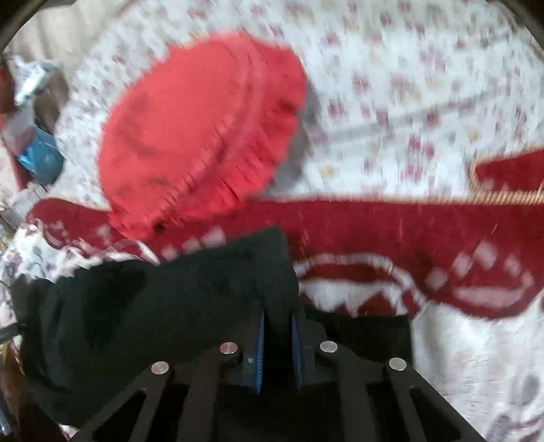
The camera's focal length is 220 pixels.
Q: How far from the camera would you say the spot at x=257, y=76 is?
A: approximately 23.7 cm
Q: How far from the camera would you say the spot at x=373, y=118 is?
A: approximately 27.6 cm
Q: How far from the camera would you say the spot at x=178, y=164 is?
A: approximately 25.7 cm
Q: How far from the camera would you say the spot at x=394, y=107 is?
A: approximately 26.1 cm
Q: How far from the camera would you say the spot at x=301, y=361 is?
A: approximately 6.7 cm
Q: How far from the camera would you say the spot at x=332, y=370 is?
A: approximately 6.2 cm
